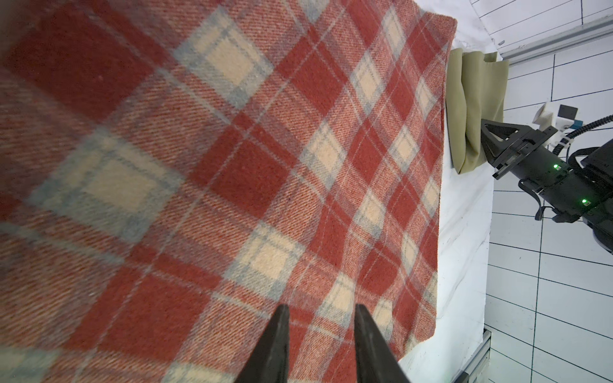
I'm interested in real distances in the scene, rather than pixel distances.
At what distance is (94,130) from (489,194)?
2.272 ft

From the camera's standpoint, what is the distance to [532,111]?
0.545 m

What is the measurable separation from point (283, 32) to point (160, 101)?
97 millimetres

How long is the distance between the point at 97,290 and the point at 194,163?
2.99 inches

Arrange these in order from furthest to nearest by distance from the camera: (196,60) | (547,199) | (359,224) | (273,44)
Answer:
(547,199) → (359,224) → (273,44) → (196,60)

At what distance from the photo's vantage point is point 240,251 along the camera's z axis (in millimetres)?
150

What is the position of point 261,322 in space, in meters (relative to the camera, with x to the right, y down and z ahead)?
(-0.041, 0.090, 0.160)

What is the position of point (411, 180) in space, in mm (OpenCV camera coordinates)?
(130, -16, 297)

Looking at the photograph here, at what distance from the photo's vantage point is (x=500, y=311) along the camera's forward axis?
1.902 ft

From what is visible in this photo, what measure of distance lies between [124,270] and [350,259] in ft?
0.583

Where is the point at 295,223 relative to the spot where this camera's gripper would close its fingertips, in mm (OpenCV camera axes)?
(-16, -27, 79)

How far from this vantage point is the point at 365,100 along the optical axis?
228mm

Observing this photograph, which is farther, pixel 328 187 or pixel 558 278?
pixel 558 278

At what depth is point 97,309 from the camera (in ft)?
0.358

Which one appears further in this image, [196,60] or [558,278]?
[558,278]

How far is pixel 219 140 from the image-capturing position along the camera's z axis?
13.7cm

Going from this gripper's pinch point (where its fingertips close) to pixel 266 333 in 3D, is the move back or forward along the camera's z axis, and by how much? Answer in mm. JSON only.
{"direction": "back", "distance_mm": 19}

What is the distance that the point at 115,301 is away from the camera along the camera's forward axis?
0.113m

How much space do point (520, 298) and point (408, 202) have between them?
0.528m

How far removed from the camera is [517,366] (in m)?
0.550

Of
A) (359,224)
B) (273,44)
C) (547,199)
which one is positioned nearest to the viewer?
(273,44)

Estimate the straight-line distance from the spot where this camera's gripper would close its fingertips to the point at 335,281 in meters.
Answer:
0.118

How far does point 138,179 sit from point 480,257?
653mm

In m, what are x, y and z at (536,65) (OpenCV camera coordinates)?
(0.550, -0.300, 0.541)

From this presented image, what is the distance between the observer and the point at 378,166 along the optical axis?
25.3cm

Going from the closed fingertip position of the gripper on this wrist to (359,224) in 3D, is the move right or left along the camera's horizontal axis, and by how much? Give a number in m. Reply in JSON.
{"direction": "right", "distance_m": 0.046}

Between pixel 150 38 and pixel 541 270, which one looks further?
pixel 541 270
